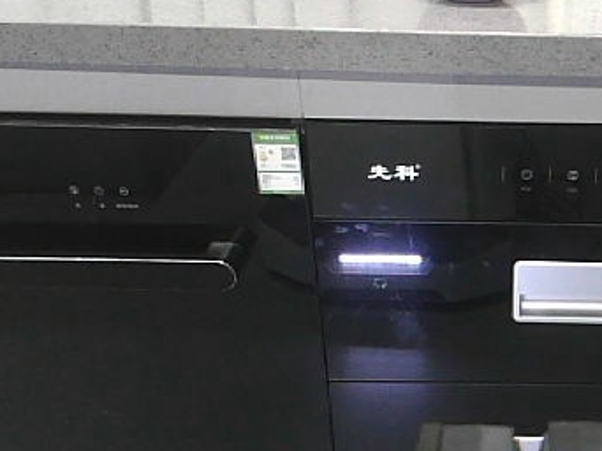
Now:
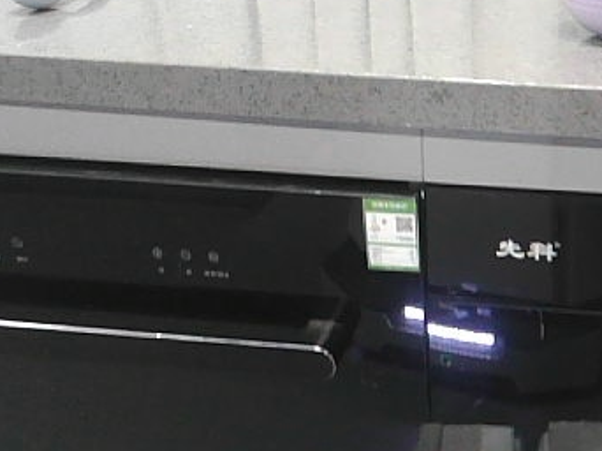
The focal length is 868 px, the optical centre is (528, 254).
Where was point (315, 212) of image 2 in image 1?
[212, 147]
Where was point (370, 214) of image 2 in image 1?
[258, 145]
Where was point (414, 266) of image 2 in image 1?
[299, 190]
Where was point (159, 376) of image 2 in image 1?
[79, 301]
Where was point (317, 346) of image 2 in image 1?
[220, 260]
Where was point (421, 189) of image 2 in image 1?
[301, 124]
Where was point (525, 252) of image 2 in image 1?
[392, 174]
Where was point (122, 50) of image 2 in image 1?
[35, 14]
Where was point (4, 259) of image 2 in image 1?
out of view
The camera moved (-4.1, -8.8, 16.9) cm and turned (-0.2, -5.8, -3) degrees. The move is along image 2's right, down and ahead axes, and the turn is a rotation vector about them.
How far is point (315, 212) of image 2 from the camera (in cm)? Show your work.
Same point in image 1: (212, 147)
Lens distortion: small
With the camera's turn undone = (212, 147) rotated by (0.2, 5.8, 3) degrees = (314, 134)
Disparity in y = 134 - 212 = -78 px
Pixels from centre = 134 - 254 = -120 px
Depth = (focal length · move down - pixels from centre · move ahead) / disparity = (868 · (-8.8) - (-120) · 16.9) / (-78) = (-7638.4 - (-2028)) / (-78) = -5610.4 / (-78) = 71.9 cm
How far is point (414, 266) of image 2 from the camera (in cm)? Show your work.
Same point in image 1: (299, 190)
Lens distortion: small
With the camera's turn undone = (299, 190) rotated by (0.2, 5.8, 3) degrees = (394, 179)
Disparity in y = 179 - 266 = -87 px
Pixels from centre = 179 - 254 = -75 px
Depth = (focal length · move down - pixels from centre · move ahead) / disparity = (868 · (-8.8) - (-75) · 16.9) / (-87) = (-7638.4 - (-1267.5)) / (-87) = -6370.9 / (-87) = 73.2 cm
